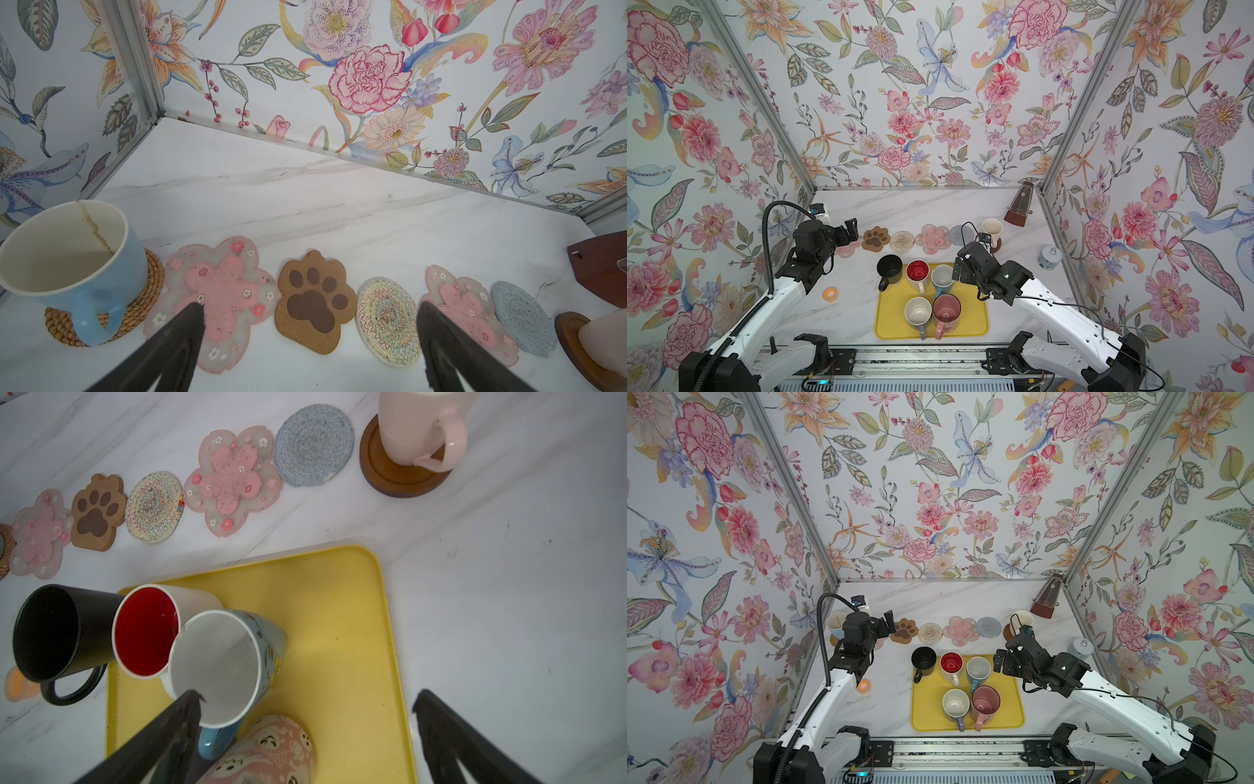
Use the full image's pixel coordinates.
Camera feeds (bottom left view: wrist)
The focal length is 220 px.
Question: How far forward is the pink-handled cup at (x=417, y=428), measured from the fingertips along where the gripper points (cm)? Leave out the unit.
Answer: 15.4

Question: To get my fingers lined up with the pink-handled cup at (x=417, y=428), which way and how far do I move sideways (cm)? Leave out the unit. Count left as positive.
Answer: -9.7

Question: Is the dark disc at (x=383, y=477) on the left or right of the gripper as seen in the photo?
Answer: right

Question: What distance along the pointing axis separates the jaws from the dark disc at (x=383, y=477) (cm)? Leave out the unit.
Answer: 21.2

Question: What's the image-vertical offset of the dark disc at (x=383, y=477) from the gripper's line in the wrist camera (cm)? Leave out the unit. Use signs: + is up.
Answer: 7.0

